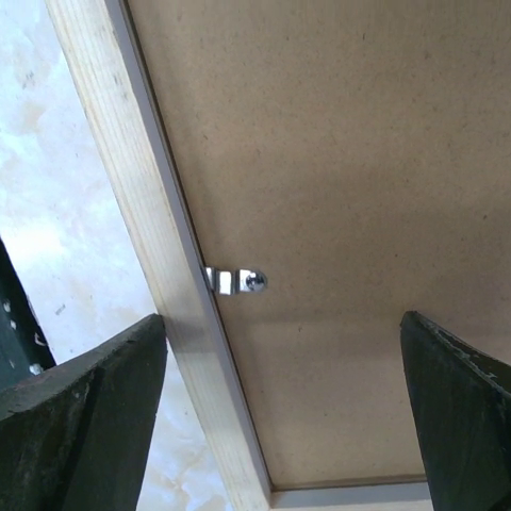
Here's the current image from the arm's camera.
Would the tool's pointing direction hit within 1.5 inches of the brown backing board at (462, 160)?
No.
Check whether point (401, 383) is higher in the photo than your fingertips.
No.
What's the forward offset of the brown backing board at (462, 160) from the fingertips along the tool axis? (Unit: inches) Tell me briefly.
0.9 inches from the fingertips.
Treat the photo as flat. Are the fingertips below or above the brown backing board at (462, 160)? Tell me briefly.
In the photo, the fingertips are below the brown backing board at (462, 160).
